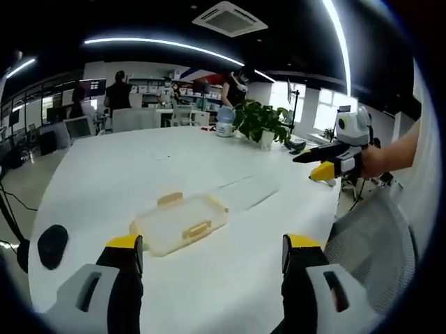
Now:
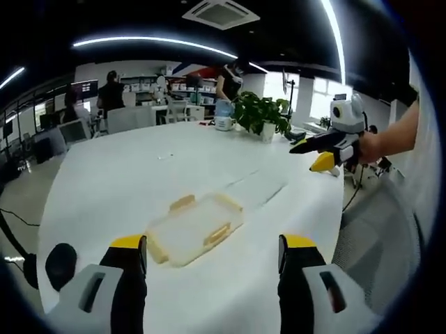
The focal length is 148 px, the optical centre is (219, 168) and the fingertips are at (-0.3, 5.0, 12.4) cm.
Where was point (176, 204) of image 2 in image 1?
[164, 199]
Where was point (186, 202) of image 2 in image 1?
[173, 198]
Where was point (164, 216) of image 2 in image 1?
[152, 210]
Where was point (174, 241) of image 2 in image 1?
[157, 233]
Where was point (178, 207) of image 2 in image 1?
[165, 202]
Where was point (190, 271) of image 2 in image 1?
[170, 261]
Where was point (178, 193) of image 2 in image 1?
[169, 191]
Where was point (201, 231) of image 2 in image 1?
[183, 226]
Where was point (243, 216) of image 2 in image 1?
[228, 216]
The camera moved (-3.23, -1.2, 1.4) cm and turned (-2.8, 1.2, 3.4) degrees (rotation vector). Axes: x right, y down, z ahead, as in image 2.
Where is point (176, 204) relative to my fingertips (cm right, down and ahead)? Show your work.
Match in image 1: (164, 199)
Lens distortion: too large to triangulate
Estimated depth ≈ 27.1 cm
Right of the camera ≈ -8.3 cm
Down from the camera ≈ 6.9 cm
Offset = (right, down, depth) - fingertips = (-8.3, 6.9, 27.1) - (-0.3, 5.0, 12.4) = (-8.0, 1.9, 14.7) cm
Between the fingers? no
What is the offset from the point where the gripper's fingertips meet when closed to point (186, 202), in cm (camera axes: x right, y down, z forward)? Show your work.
Match in image 1: (173, 198)
Lens distortion: too large to triangulate
Estimated depth ≈ 28.7 cm
Right of the camera ≈ -6.7 cm
Down from the camera ≈ 6.8 cm
Offset = (right, down, depth) - fingertips = (-6.7, 6.8, 28.7) - (-0.3, 5.0, 12.4) = (-6.4, 1.8, 16.3) cm
Between the fingers? no
